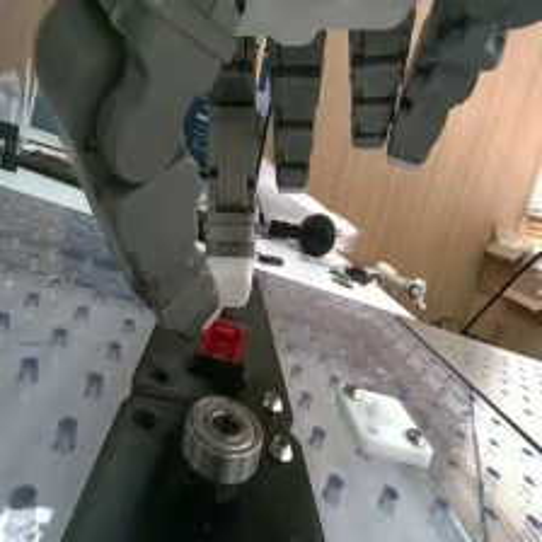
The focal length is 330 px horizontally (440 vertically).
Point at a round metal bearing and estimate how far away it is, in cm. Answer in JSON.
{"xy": [223, 441], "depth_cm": 9.4}
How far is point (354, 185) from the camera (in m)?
2.608
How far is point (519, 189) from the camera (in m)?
2.924
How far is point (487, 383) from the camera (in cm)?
30.4
